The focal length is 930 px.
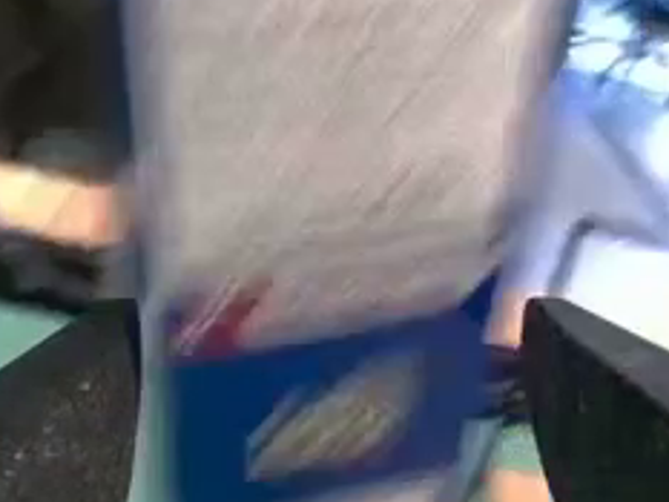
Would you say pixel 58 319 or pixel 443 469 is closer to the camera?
pixel 443 469

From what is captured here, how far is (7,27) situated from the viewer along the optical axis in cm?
16.6

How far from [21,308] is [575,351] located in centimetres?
48.4

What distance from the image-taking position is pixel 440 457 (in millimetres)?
123

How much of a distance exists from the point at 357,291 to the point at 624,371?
0.095 feet

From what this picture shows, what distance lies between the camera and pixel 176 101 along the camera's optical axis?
85 mm

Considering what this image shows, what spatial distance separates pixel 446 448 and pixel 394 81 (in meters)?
0.053

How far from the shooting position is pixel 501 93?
0.095 m

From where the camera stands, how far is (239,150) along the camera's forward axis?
9.0 cm

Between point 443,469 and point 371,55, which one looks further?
point 443,469

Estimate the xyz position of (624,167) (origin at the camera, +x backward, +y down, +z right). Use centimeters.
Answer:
(-339.8, -30.4, 102.7)

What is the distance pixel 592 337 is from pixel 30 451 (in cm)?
5.7

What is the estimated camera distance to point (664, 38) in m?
3.838

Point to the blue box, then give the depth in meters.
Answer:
(331,164), 0.094 meters

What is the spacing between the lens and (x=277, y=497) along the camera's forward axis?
0.386ft

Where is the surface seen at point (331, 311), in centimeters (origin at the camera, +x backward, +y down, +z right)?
(-10.4, 0.6, -0.1)

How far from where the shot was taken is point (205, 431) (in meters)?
0.108
